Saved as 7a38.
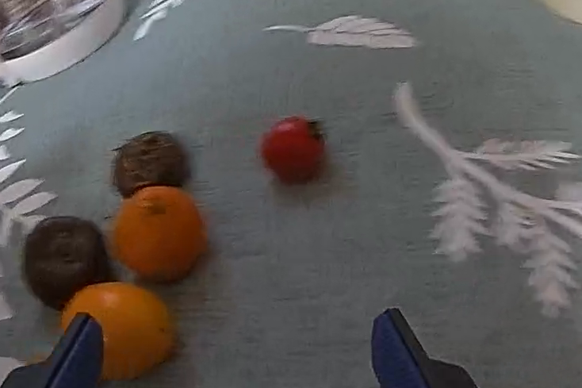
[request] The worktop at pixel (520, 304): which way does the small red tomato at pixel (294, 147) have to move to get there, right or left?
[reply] right
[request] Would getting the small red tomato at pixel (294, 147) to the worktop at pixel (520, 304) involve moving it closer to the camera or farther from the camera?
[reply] closer
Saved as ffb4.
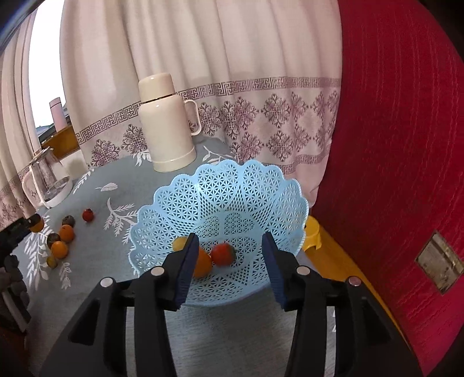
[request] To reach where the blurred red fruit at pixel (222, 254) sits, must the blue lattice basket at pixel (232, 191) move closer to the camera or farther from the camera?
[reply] closer
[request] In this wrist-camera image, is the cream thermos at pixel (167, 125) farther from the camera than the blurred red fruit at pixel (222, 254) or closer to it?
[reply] farther
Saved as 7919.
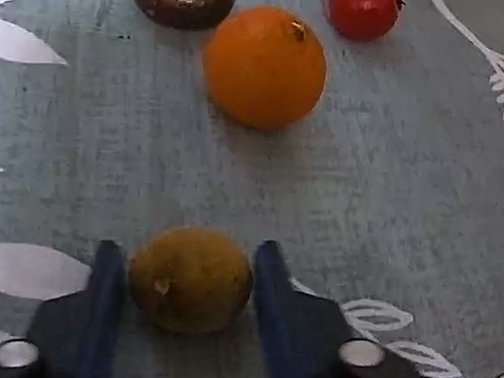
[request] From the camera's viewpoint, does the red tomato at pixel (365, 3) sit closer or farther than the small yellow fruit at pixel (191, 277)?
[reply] farther
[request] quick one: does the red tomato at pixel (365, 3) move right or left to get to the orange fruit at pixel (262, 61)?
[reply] left
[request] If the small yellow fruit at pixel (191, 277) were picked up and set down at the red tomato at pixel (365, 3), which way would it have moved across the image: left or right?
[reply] right
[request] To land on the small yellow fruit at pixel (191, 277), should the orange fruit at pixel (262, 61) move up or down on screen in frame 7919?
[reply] down
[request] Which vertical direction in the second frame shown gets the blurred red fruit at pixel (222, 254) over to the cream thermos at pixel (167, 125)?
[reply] up
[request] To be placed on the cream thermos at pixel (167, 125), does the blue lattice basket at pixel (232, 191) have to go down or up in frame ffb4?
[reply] up
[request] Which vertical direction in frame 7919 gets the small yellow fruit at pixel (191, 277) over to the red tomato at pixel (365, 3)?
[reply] up
